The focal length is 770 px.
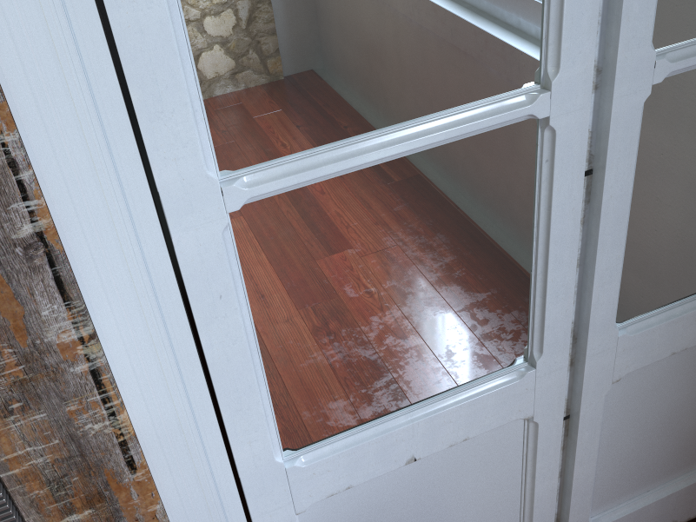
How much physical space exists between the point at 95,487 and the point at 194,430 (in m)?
0.13

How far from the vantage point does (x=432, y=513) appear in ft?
4.23

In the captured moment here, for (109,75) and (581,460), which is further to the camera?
(581,460)

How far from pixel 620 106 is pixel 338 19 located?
397mm

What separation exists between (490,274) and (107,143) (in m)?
0.54

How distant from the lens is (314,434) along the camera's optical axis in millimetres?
1068

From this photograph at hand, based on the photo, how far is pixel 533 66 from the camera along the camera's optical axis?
881 millimetres

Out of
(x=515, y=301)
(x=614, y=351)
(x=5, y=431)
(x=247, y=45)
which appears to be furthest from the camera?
(x=614, y=351)

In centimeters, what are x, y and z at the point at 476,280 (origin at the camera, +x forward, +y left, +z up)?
(103, -17, -3)

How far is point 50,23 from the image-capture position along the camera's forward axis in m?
0.65

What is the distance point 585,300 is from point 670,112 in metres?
0.30

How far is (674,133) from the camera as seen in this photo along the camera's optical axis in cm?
103

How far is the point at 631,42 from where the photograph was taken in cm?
90

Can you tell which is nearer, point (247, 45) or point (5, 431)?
point (247, 45)

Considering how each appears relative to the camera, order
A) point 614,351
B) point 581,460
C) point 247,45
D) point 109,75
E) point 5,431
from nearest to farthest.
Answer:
point 109,75 < point 247,45 < point 5,431 < point 614,351 < point 581,460

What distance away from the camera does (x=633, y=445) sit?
56.1 inches

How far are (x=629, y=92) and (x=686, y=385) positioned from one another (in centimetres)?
67

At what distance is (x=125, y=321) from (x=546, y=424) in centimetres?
72

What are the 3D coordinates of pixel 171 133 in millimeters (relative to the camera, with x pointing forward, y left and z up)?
(740, 171, 124)

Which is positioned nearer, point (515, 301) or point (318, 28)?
point (318, 28)

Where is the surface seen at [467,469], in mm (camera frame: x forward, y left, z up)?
(1261, -195, -338)

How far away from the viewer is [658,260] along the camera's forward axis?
1.16 meters

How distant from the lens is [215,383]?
3.05ft
